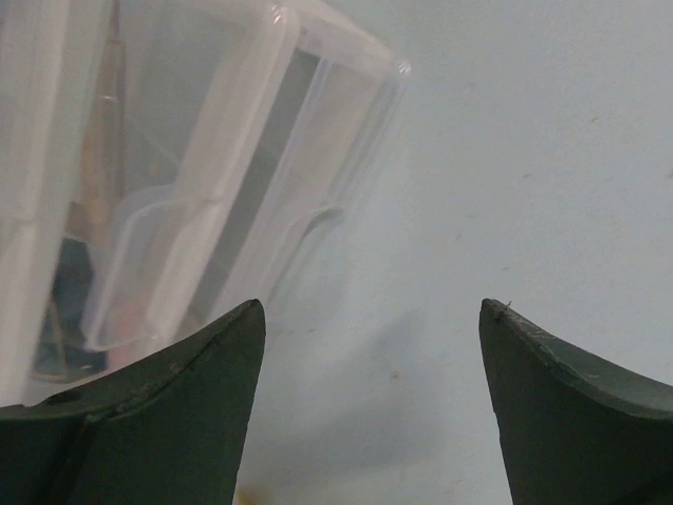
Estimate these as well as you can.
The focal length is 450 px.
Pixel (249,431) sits 327 millimeters from the camera.
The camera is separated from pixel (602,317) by 184 millimeters.
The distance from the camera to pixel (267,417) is 313 millimeters.
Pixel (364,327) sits 254 millimeters from the camera.
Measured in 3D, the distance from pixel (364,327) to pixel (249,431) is 137 millimeters.
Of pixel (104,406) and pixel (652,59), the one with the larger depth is pixel (652,59).
